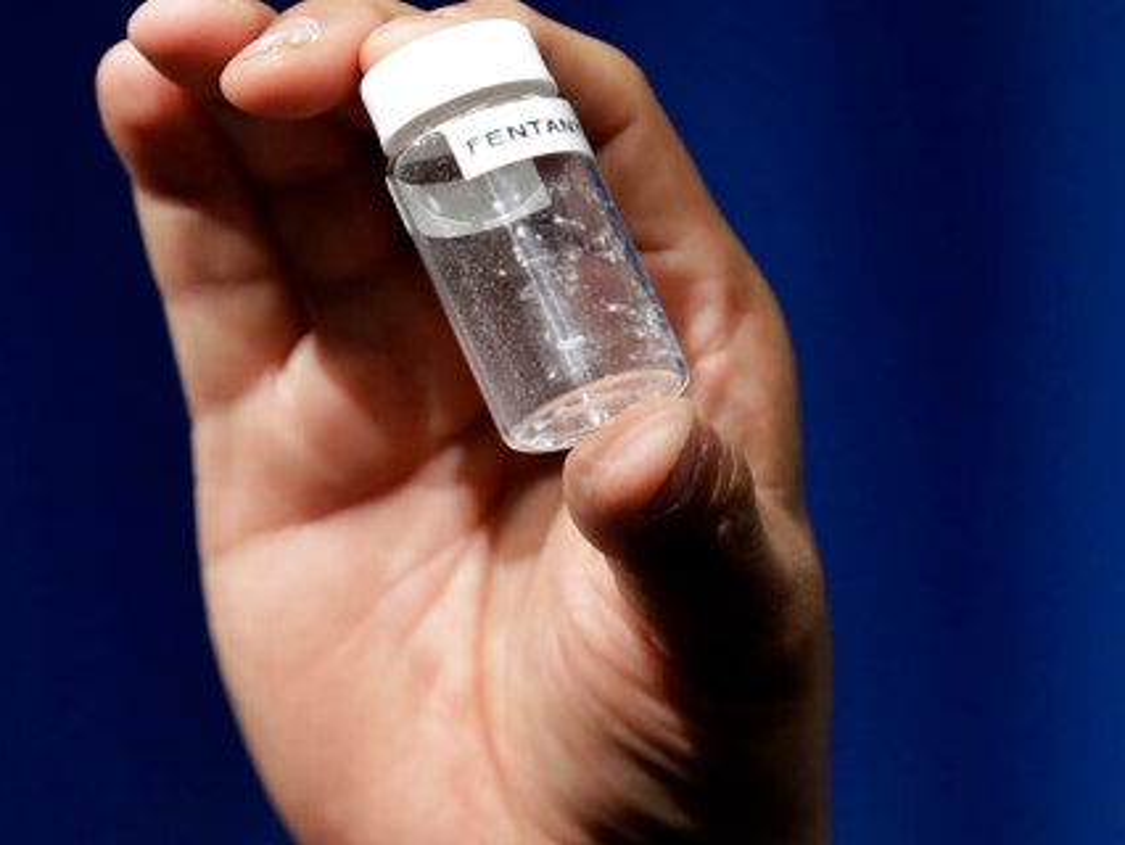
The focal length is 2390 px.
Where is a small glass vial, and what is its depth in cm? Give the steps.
Position in the image: (518, 233)
Edges: (434, 33), (603, 423)
Span in the image = √((603 - 434)² + (423 - 33)²) = 425 px
True span ≈ 5.7 cm
Depth = focal length × true span / span in the image = 2390 × 5.7 / 425 = 32.1 cm
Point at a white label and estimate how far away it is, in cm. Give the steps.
Position in the image: (513, 135)
Edges: (447, 143), (579, 125)
Span in the image = √((579 - 447)² + (143 - 125)²) = 133 px
True span ≈ 1.7 cm
Depth = focal length × true span / span in the image = 2390 × 1.7 / 133 = 30.5 cm
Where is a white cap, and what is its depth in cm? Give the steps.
Position in the image: (450, 72)
Edges: (363, 99), (534, 40)
Span in the image = √((534 - 363)² + (99 - 40)²) = 181 px
True span ≈ 2.4 cm
Depth = focal length × true span / span in the image = 2390 × 2.4 / 181 = 31.7 cm
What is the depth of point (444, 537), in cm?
38.2
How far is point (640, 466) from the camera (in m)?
0.284
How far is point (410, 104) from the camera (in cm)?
31.5
